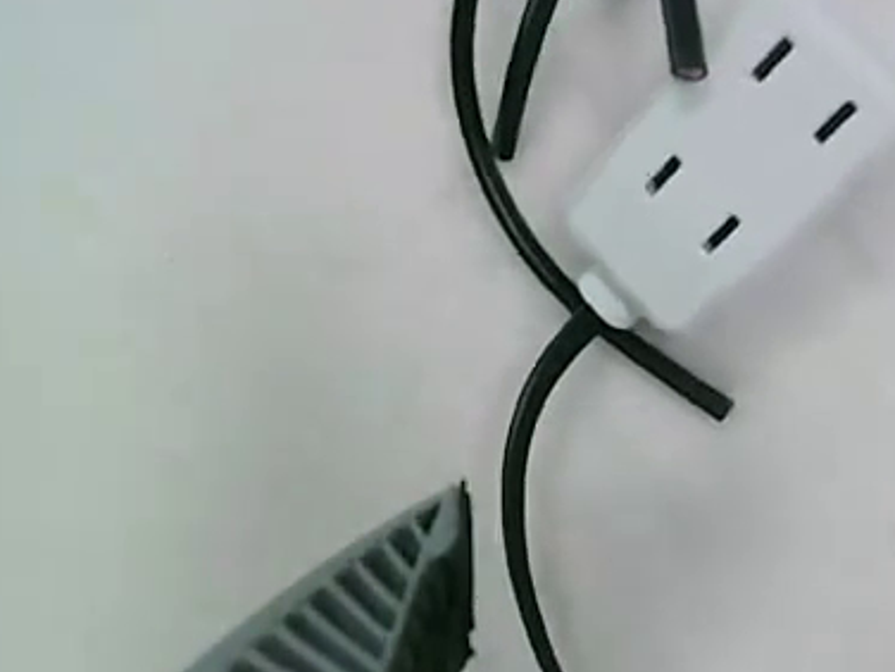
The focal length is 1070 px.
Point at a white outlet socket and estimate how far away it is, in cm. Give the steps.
Location: (739, 158)
Edge pixels: (607, 283), (854, 42)
Apparent size = √((854 - 607)² + (283 - 42)²) = 345 px
Physical size ≈ 5.2 cm
Depth = focal length · physical size / apparent size = 1070 · 5.2 / 345 = 16.1 cm
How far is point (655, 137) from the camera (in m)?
0.165
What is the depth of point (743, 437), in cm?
18.0
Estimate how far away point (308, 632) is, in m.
0.100
